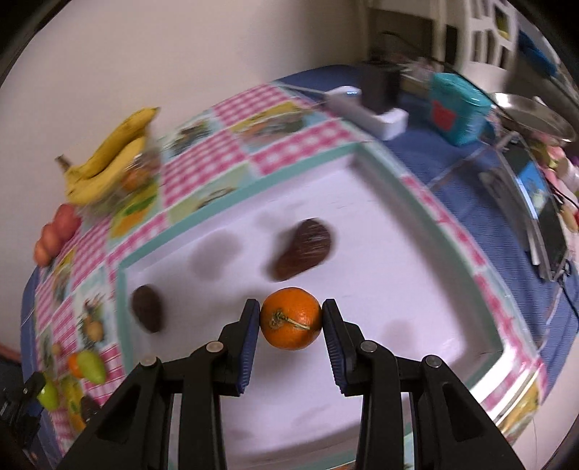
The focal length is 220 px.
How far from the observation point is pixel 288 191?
214 millimetres

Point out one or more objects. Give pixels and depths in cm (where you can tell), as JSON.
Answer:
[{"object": "pan", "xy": [536, 117]}, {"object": "mandarin", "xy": [290, 318], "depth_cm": 10.6}, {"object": "white tray", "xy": [398, 253], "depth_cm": 16.8}, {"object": "teal box", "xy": [460, 112]}, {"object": "white box", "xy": [366, 110], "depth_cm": 22.8}]

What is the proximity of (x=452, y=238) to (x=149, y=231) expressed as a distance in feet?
1.08

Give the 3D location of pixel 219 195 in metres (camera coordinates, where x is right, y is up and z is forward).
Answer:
(-0.076, 0.059, 0.233)

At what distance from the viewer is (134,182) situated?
27.6cm

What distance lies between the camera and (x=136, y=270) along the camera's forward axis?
21.0 centimetres

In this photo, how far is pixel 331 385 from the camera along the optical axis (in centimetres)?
13.6

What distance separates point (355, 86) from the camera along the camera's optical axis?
12.38 inches

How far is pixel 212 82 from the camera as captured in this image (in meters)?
0.33

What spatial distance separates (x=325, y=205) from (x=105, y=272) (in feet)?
0.98

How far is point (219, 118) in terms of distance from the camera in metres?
0.33

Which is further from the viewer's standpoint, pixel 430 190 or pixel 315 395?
pixel 430 190

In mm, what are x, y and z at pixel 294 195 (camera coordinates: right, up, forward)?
(6, 51, 214)

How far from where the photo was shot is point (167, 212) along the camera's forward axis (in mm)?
240

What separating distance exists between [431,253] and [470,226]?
6.6cm

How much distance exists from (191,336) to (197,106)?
0.42m

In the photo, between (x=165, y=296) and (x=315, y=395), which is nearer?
(x=315, y=395)

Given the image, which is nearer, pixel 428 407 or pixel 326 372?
pixel 428 407
